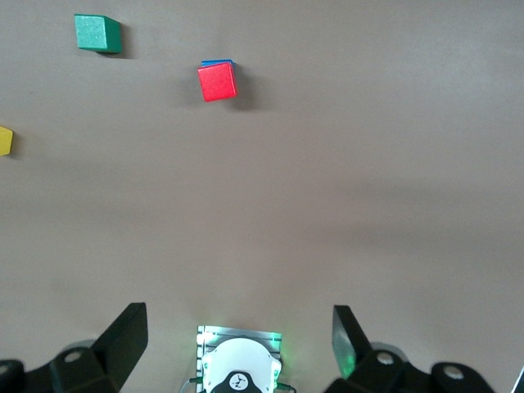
To push the yellow cube at 6,134 out of the shot without it ever being centred, should the camera turn right or left?
Answer:
Right
If a detector's box for the red block at 217,78 landed squarely on the yellow cube at 6,134, is the box displaced to the left or right of where it belongs?
Answer:
Left
Seen from the camera, is the motion right or left when the hand shifts sideways from where the red block at 217,78 is to where the green cube at 97,30 is?
Answer:
Left
If the camera turned toward the green cube at 97,30 and badly overshot, from which edge of the view would the green cube at 97,30 leave, left or right?
Answer:
Right
